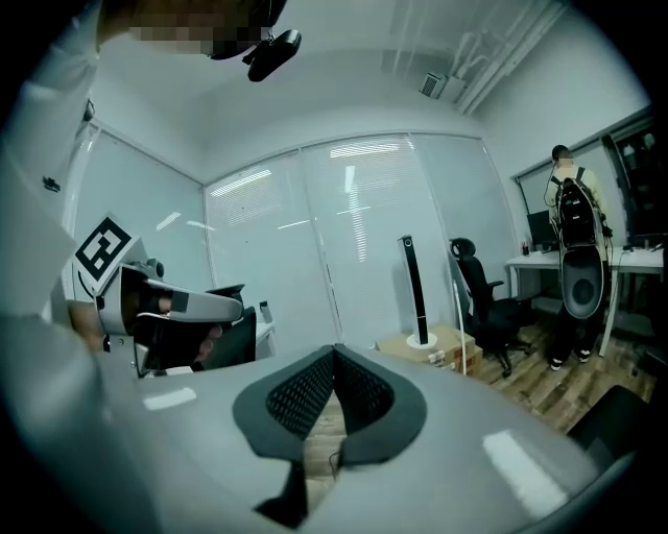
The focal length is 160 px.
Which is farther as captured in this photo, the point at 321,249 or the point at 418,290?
the point at 321,249

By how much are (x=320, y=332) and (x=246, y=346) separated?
0.723m

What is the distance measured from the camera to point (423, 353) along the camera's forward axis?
3.151ft

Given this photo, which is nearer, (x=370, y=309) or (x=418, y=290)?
(x=418, y=290)

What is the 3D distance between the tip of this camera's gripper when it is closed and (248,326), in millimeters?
931

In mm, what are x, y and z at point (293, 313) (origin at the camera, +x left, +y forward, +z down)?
(366, 1402, 414)

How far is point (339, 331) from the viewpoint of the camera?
1.387 m

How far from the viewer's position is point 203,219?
1405mm

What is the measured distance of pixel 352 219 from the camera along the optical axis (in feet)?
4.462

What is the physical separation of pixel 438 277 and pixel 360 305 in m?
0.794

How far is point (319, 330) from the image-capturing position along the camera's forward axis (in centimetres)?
139.5

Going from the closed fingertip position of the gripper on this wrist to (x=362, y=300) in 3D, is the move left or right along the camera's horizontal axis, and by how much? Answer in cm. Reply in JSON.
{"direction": "right", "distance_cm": 26.7}

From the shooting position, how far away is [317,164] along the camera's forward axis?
1361 mm

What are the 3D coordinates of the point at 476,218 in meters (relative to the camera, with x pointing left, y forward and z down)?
(-1.491, 1.270, -0.524)

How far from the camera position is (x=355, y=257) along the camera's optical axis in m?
1.368

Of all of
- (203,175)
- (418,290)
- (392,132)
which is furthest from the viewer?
(203,175)

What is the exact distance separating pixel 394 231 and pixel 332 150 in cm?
100.1

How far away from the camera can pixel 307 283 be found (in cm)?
139.0

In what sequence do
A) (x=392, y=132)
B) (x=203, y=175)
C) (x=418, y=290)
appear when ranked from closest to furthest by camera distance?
(x=418, y=290)
(x=392, y=132)
(x=203, y=175)

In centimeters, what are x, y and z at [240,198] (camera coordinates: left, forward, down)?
(95.3, 140.6, -72.0)

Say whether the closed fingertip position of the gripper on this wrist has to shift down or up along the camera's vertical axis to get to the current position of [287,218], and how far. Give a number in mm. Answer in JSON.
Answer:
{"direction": "up", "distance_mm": 515}

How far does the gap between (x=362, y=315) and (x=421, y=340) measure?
534 mm

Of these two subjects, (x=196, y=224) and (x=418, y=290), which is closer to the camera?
(x=418, y=290)

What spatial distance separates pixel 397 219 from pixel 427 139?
1.081 meters

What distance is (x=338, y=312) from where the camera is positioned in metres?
1.385

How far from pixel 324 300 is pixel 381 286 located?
52.8 cm

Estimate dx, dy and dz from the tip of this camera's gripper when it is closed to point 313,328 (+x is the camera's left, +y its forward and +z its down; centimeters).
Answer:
(17.6, 129.0, 49.6)
